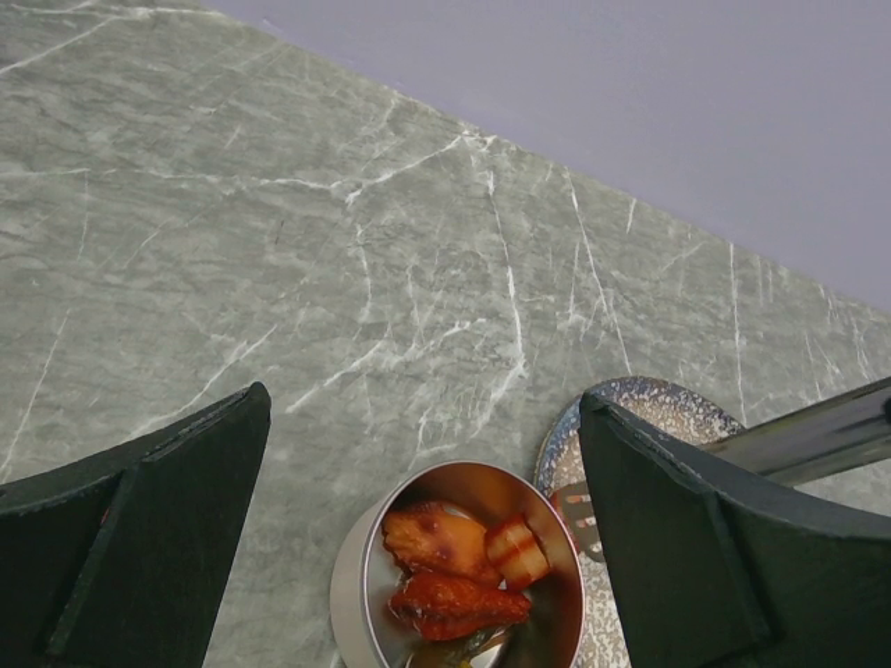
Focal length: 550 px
<question>Answer left or right: which side of the lunch box at (348,592) is the hand on in the photo?</question>
<answer>Right.</answer>
<question>Taking the lunch box at (348,592) as the reference point, is the plate at (661,400) to the right or to the left in the picture?</question>
<answer>Right.</answer>
<question>If the lunch box at (348,592) marks the destination, how far should the food at (439,543) travel left/right, up/down and forward/back as the camera sees it? In millimetres, please.</question>
<answer>40 millimetres left / 5 millimetres down / 45 millimetres back.</answer>
<question>To put the food at (439,543) at the plate at (661,400), which way in the frame must it move? Answer with up or down.</question>
<answer>Up.</answer>
